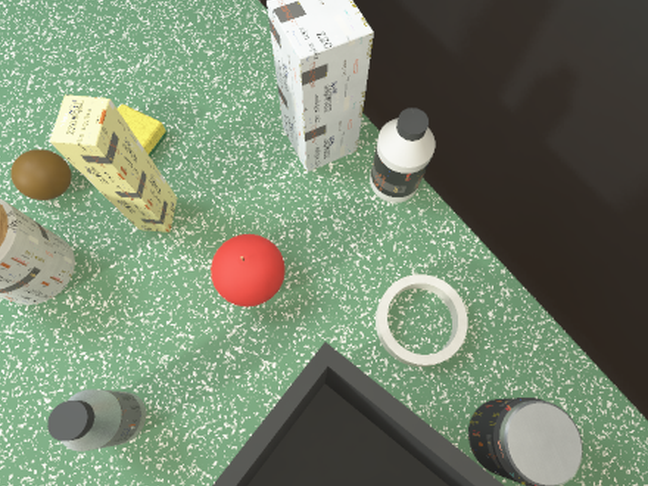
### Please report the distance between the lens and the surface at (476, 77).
76.1 cm

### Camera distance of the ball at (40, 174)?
52.4 cm

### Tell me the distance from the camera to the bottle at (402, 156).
48.0 cm

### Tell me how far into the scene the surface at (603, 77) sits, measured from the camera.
56.9 cm

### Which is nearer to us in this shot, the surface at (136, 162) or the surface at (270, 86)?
the surface at (136, 162)

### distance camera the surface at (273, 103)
61.6 cm

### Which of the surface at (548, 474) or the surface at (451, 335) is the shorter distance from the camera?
the surface at (548, 474)

